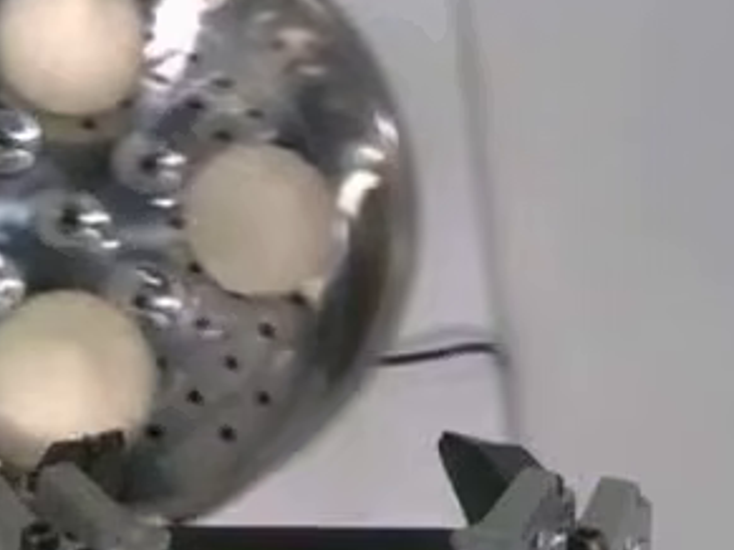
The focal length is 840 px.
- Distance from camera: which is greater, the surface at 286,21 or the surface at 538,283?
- The surface at 538,283
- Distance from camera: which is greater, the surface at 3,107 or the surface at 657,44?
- The surface at 657,44
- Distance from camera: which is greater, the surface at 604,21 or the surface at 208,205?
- The surface at 604,21
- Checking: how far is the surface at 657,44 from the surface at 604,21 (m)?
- 0.059 meters
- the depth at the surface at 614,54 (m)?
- 0.579 meters
